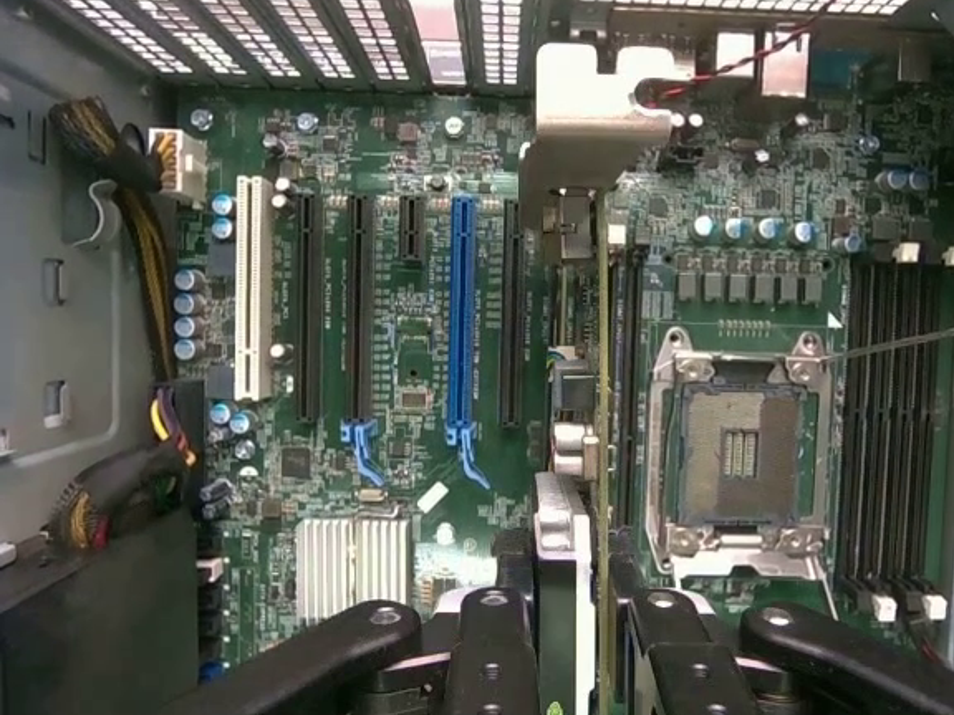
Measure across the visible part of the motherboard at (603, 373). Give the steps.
Real span ~ 31.5 cm
Opposite edges: (188, 376), (948, 371)
Apparent span = sqrt((948 - 188)**2 + (376 - 371)**2) = 760 px
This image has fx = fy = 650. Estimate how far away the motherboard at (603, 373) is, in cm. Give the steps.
Distance from the camera = focal length * real span / apparent span = 650 * 31.5 / 760 = 26.9 cm
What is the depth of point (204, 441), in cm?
25.9
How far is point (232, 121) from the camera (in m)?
0.258
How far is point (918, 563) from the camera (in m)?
0.273
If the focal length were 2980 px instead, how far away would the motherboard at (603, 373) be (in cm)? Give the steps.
Distance from the camera = focal length * real span / apparent span = 2980 * 31.5 / 760 = 123.5 cm
